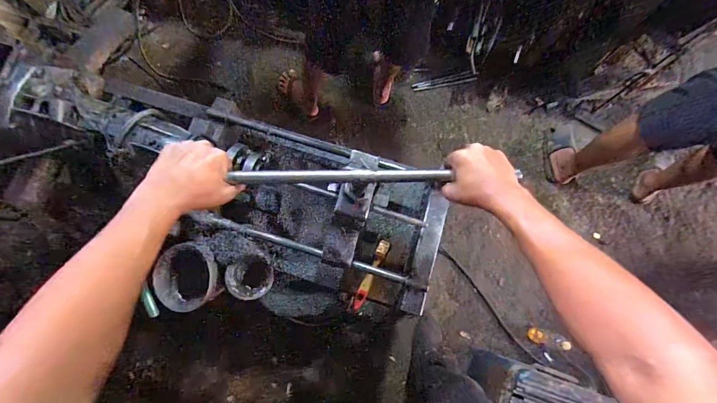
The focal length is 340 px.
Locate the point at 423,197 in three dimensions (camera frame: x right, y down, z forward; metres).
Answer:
(0.138, -0.008, 0.737)

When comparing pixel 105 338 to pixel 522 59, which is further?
pixel 522 59

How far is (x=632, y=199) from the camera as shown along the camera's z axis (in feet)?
4.747

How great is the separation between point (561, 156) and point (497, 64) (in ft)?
1.510

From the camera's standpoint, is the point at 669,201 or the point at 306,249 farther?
the point at 669,201

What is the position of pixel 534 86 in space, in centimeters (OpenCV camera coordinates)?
(75.2, -49.3, 147.3)

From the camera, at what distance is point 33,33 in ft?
4.505

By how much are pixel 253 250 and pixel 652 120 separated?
5.113 feet

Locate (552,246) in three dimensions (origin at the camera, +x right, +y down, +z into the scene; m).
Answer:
(0.211, 0.049, 0.375)

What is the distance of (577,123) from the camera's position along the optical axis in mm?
1481

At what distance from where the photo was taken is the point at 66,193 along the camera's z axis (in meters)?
0.738

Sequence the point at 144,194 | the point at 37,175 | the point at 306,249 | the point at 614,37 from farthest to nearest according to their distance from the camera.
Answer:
the point at 614,37 > the point at 37,175 > the point at 306,249 > the point at 144,194

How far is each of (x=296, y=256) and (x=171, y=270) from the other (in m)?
0.238

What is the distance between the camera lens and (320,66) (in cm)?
150.5

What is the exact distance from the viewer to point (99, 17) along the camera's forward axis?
1587 mm

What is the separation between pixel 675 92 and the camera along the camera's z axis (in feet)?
4.121

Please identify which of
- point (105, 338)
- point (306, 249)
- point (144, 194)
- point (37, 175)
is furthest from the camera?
point (37, 175)

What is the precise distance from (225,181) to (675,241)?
1.807 meters

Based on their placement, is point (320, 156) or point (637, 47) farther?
point (637, 47)

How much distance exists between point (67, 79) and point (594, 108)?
1757 millimetres

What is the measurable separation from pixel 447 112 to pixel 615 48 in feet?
2.134

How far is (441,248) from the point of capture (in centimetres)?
135.1

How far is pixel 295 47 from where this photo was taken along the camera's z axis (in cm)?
148.8
